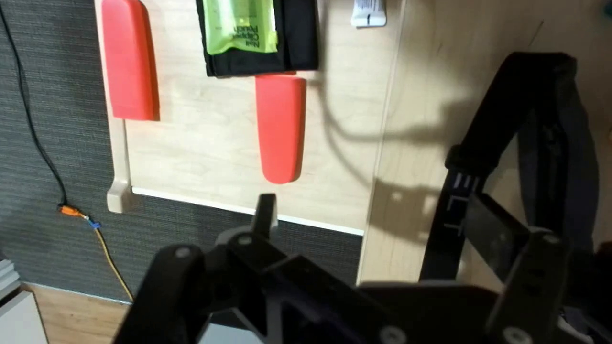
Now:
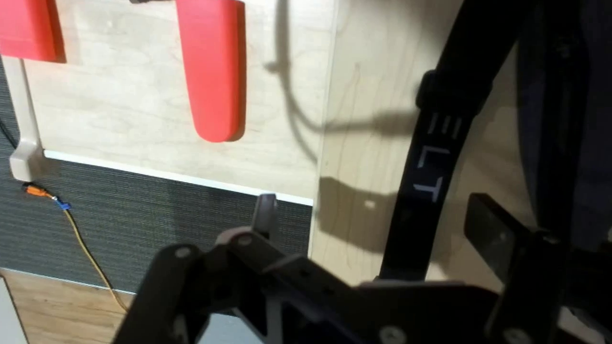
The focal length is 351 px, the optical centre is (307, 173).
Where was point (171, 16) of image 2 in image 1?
[248, 88]
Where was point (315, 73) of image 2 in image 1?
[359, 131]
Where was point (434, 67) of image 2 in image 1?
[460, 142]
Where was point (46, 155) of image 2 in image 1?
[133, 191]
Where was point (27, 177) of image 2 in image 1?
[120, 211]
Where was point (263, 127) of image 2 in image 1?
[315, 171]
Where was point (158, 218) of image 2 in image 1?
[183, 236]
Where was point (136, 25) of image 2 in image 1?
[219, 94]
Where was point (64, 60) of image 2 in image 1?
[158, 119]
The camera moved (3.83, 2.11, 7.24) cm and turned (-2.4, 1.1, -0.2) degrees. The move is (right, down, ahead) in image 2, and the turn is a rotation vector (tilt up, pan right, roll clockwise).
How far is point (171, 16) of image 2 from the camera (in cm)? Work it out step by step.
Same point in image 1: (248, 88)
Lens distortion: small
With the camera's turn undone = (248, 88) rotated by (2.4, -1.1, 0.2) degrees = (241, 72)
Parallax in x = 241 - 171 = 70 px
Pixels from centre = 241 - 307 = -66 px
Depth = (focal length × move right - pixels from centre × move ahead) / parallax = (351 × 3.83 - (-66) × 7.24) / 70 = (1344.33 - (-477.84)) / 70 = 1822.17 / 70 = 26.0 cm
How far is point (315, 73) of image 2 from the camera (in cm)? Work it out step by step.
Same point in image 1: (359, 131)
Lens distortion: small
With the camera's turn undone = (359, 131) rotated by (2.4, -1.1, 0.2) degrees = (353, 116)
Parallax in y = 116 - 73 = 43 px
Pixels from centre = 116 - 173 = -57 px
Depth = (focal length × move down - pixels from centre × move ahead) / parallax = (351 × 2.11 - (-57) × 7.24) / 43 = (740.61 - (-412.68)) / 43 = 1153.29 / 43 = 26.8 cm
